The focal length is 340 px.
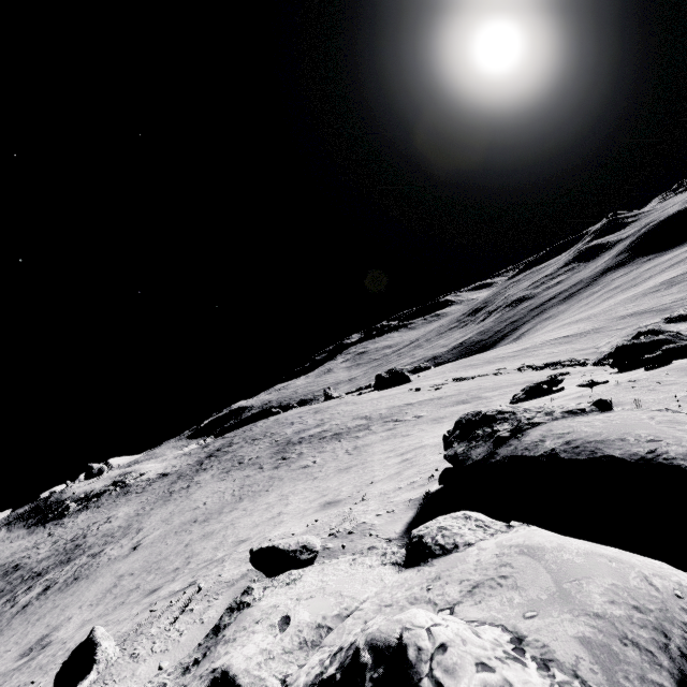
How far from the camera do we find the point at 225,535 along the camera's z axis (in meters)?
9.54

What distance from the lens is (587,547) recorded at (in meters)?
1.20

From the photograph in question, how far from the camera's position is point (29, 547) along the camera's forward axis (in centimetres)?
3734

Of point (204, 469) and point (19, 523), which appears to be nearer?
point (204, 469)

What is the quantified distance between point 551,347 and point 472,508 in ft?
161

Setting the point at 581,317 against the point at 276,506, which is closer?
the point at 276,506

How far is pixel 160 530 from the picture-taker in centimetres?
1647

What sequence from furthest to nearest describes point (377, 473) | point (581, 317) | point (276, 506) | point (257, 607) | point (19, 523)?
1. point (581, 317)
2. point (19, 523)
3. point (276, 506)
4. point (377, 473)
5. point (257, 607)

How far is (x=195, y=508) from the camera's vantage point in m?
18.2

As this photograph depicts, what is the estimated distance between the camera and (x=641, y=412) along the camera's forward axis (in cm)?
261

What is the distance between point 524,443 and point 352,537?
2.10m

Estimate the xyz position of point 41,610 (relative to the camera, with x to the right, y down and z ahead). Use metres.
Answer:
(-10.49, 9.26, 11.93)

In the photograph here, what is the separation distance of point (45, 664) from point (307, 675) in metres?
6.98

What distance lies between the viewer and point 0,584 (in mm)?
24969

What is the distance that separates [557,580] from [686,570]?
1328 millimetres

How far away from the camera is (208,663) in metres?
1.12

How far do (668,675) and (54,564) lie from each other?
3276 cm

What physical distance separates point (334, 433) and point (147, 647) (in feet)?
66.6

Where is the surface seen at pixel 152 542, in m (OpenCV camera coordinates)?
(-8.14, 8.51, 14.67)

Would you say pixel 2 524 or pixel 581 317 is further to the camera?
pixel 581 317

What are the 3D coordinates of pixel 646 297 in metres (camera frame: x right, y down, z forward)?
(50.57, -7.61, 57.28)

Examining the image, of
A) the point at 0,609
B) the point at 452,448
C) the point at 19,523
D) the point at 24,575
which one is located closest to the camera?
the point at 452,448

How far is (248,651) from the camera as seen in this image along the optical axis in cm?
109
